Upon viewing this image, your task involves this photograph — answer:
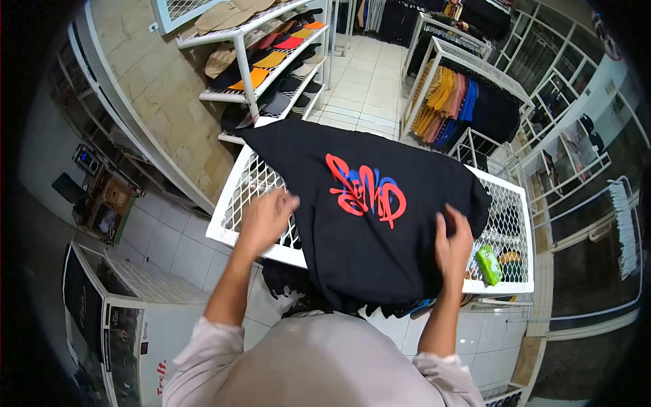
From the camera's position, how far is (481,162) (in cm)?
137.7

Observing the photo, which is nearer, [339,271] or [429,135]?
[339,271]

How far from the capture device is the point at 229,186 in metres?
0.482

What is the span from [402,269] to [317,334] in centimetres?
22.3

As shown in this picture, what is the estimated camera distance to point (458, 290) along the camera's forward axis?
33.2cm

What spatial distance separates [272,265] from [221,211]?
274mm

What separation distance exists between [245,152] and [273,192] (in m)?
0.237

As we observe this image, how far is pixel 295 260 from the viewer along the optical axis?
0.424m

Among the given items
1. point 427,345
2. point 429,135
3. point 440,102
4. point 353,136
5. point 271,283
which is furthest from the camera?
point 429,135

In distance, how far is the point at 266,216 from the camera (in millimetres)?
352

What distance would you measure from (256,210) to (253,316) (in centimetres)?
127.1

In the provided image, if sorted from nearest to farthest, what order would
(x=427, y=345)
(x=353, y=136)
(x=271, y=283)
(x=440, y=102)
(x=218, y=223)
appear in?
(x=427, y=345) → (x=218, y=223) → (x=353, y=136) → (x=271, y=283) → (x=440, y=102)

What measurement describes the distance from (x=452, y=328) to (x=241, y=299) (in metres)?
0.424

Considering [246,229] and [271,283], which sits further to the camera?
[271,283]

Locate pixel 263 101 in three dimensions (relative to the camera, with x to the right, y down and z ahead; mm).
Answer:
(-354, -478, 868)

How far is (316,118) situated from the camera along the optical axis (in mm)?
1984

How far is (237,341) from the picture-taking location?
30.4 centimetres

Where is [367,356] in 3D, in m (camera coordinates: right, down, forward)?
(0.045, 0.231, 0.249)

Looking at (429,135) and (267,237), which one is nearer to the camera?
(267,237)

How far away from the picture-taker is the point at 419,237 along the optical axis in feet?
1.519

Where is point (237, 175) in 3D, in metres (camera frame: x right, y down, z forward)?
(-0.260, -0.068, 0.496)

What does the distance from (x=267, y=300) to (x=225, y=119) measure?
1.212 metres

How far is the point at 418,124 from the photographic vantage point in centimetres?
170.1
